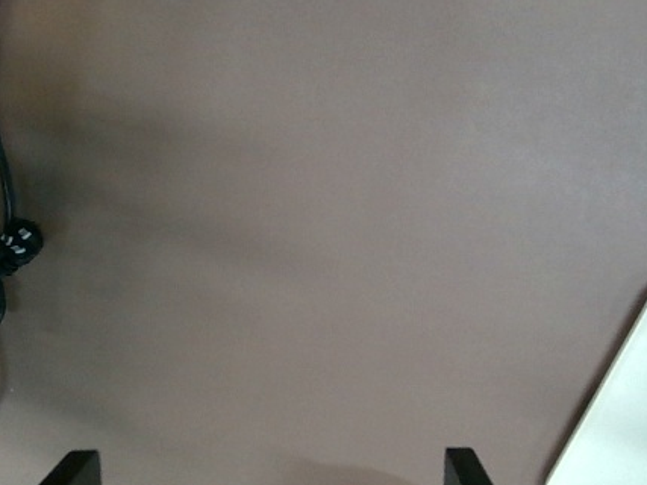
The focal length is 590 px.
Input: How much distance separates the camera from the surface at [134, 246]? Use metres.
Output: Roughly 0.528 m.
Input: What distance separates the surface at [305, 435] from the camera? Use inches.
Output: 21.6 in or so.
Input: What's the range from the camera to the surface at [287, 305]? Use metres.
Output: The depth is 0.526 m.
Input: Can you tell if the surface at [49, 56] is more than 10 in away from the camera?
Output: Yes
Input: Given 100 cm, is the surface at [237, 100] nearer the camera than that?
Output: Yes
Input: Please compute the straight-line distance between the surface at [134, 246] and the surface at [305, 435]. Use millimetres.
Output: Looks like 234 mm.
